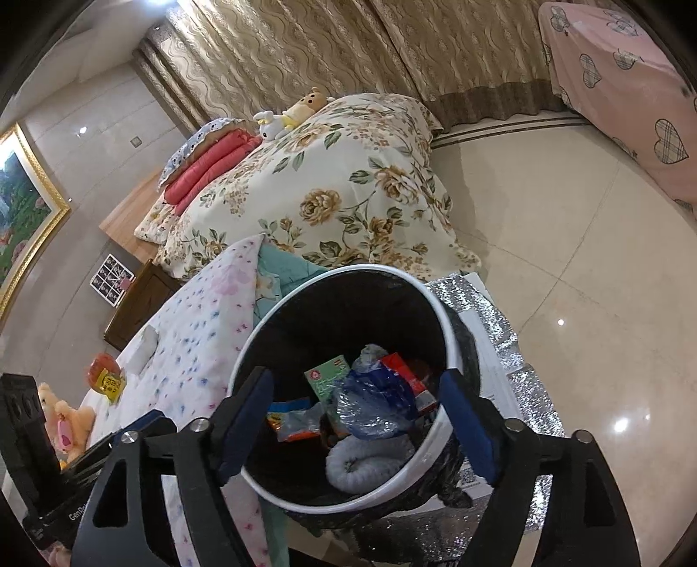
At which pixel can you see the grey hose-like roll, and how far away, in cm? Answer: (366,462), 19.0 centimetres
The orange wrapper @ (292,425) — depth? (in cm) Number only. Answer: 23.2
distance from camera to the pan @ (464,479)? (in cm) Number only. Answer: Not visible.
From this vantage point, how far off is the spot at pixel (270,140)? (in cm) Number only. Answer: 106.8
From the camera's point of view, which is nearer: the green packet or the spot at pixel (413,439)? Answer: spot at pixel (413,439)
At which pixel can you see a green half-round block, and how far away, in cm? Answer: Not in this picture.
Find a crumpled blue plastic bag. Give the pixel, then the depth in cm. Answer: (375,406), 16.5 centimetres
